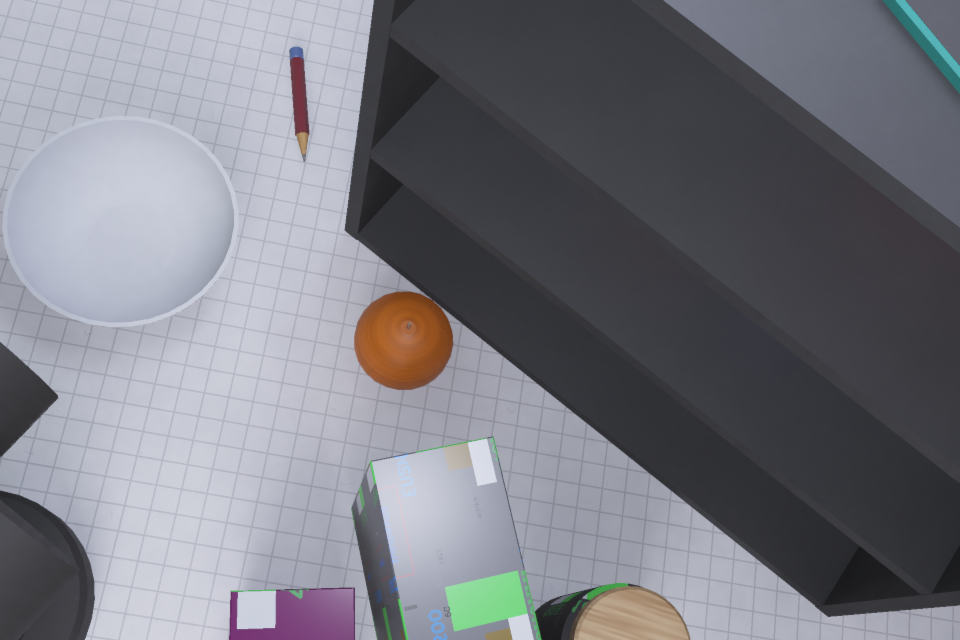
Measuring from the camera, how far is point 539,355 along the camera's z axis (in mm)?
799

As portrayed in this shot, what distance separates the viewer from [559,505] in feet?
2.563

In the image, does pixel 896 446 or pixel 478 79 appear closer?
pixel 478 79

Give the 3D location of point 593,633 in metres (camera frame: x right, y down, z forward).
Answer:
(0.063, 0.174, 0.616)

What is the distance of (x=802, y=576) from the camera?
0.783 meters

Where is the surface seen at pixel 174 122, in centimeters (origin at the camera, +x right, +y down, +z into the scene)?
(-22.6, -14.6, 81.9)

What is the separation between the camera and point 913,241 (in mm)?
552

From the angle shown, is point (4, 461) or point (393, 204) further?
point (393, 204)

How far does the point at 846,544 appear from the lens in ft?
2.609

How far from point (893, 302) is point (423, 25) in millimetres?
267

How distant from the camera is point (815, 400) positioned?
671 mm

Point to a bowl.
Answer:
(120, 221)

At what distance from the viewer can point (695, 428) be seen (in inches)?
31.59

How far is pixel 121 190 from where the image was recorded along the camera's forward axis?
791 mm

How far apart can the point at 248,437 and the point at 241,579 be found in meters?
0.095

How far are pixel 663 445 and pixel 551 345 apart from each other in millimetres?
108

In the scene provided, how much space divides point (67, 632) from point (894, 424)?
1.614 ft

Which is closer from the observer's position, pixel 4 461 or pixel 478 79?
pixel 478 79
